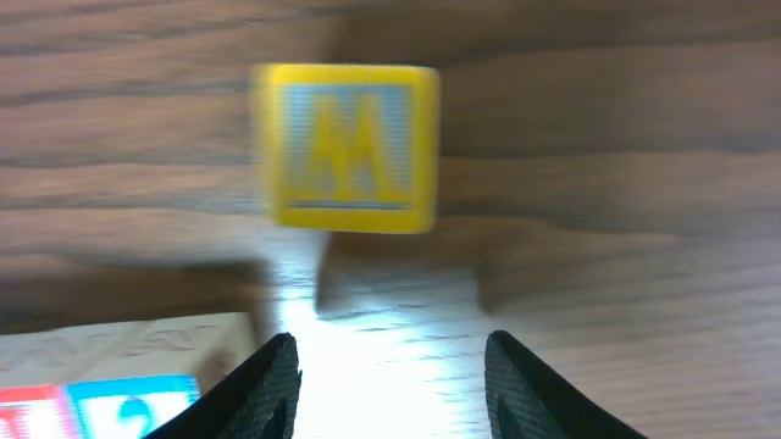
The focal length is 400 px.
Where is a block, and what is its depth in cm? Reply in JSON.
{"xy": [345, 116], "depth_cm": 7.1}
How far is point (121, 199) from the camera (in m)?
0.109
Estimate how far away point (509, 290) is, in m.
0.107
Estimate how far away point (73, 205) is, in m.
0.110
